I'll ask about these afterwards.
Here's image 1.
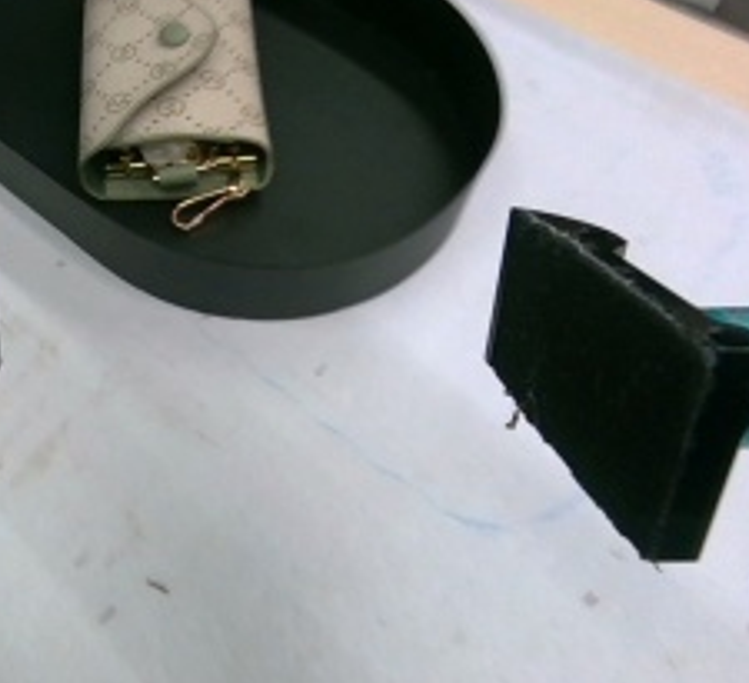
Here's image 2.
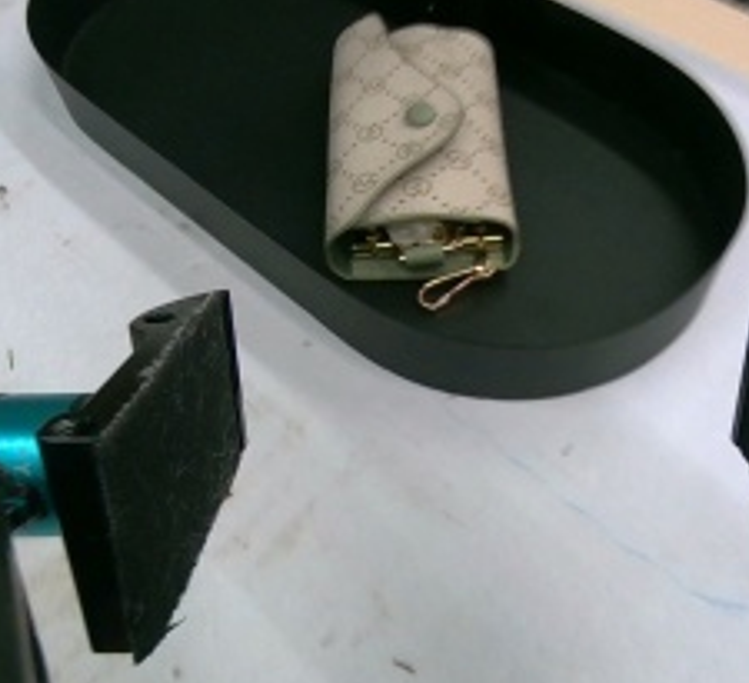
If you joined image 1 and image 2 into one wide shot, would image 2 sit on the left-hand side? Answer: yes
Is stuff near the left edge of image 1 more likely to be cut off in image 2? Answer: no
